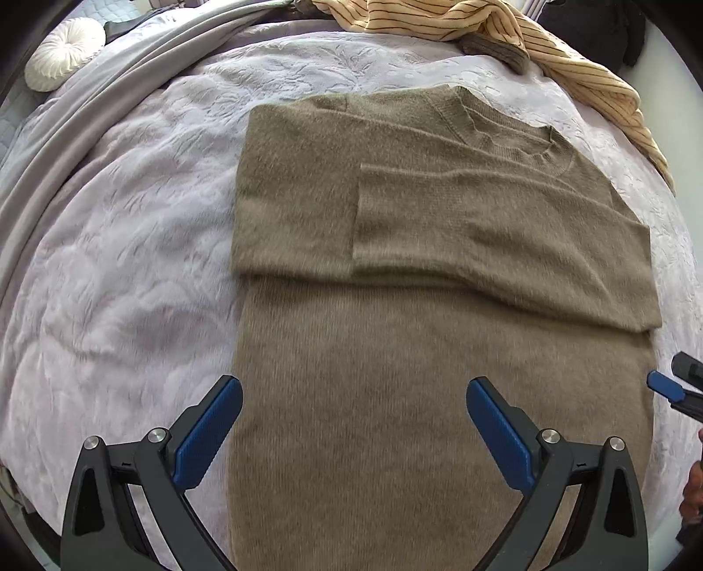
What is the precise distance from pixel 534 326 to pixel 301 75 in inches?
13.28

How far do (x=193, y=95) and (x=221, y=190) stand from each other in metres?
0.200

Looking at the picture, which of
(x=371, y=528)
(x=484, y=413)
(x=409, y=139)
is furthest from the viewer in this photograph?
(x=409, y=139)

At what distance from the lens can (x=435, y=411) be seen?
136mm

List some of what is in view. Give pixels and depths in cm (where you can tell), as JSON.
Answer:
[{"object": "round white cushion", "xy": [61, 52]}, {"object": "grey sheet", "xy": [88, 114]}, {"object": "yellow striped garment", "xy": [483, 26]}, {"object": "lilac embossed bedspread", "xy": [123, 245], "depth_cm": 16.0}, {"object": "olive-brown knitted sweater", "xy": [439, 316], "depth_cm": 15.4}]

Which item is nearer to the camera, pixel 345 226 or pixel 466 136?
pixel 345 226

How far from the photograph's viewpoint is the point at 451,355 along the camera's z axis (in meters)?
0.147

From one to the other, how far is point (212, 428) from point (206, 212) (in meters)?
0.150

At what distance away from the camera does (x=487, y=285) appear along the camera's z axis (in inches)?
5.93

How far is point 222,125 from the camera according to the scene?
200 millimetres

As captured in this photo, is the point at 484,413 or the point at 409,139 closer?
the point at 484,413

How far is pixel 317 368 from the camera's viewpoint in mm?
141

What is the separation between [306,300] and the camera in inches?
6.01

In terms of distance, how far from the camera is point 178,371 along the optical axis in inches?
5.53

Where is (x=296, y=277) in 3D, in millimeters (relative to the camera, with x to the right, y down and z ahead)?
(-33, -13, 155)

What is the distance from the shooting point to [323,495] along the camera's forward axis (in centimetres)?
12.1

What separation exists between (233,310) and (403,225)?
4.51 inches

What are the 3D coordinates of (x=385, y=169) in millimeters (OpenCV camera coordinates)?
(21, -87, 165)
